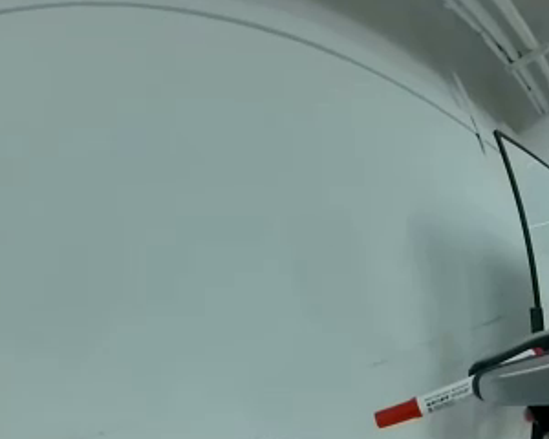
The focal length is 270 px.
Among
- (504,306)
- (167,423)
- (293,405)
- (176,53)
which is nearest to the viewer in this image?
(167,423)

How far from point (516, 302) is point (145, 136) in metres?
1.768

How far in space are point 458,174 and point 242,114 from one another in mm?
1024

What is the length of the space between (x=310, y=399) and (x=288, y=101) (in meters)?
0.789

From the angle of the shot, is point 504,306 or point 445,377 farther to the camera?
point 504,306

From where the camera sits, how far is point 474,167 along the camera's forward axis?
1328mm

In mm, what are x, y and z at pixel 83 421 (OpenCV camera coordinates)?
(-329, 317, 318)

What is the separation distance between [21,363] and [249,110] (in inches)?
29.24

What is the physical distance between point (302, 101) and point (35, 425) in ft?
3.275

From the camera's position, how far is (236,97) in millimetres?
732

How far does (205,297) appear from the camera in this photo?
503mm

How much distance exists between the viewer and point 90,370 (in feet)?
1.187

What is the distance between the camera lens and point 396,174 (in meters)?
0.928

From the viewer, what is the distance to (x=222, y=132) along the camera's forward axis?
668 mm

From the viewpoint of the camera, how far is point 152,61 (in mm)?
665

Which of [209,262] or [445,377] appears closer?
[209,262]

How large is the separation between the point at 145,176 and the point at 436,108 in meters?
1.404

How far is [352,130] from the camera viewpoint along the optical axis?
0.897 meters

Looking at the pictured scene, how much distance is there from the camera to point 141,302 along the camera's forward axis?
0.448m

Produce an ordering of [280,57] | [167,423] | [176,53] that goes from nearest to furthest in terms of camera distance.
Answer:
[167,423] → [176,53] → [280,57]

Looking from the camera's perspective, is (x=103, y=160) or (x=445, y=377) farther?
(x=445, y=377)

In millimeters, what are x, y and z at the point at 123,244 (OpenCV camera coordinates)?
(-278, 34, 475)

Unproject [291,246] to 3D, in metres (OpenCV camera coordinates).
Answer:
(0.040, 0.059, 0.635)
